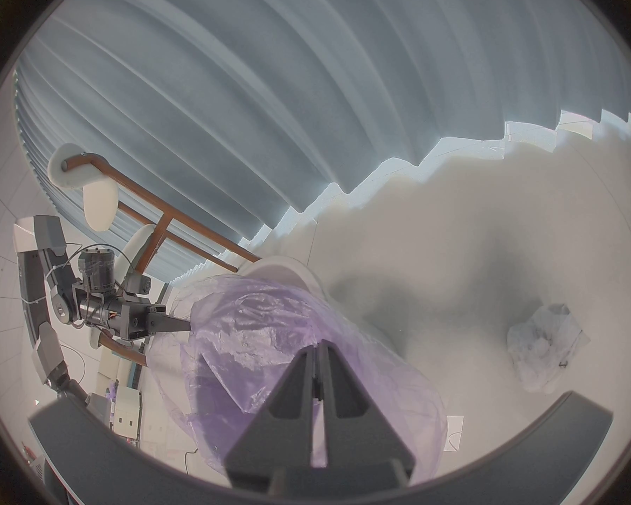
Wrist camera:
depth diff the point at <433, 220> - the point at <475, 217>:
6 centimetres
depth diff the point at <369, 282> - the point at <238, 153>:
-9 centimetres
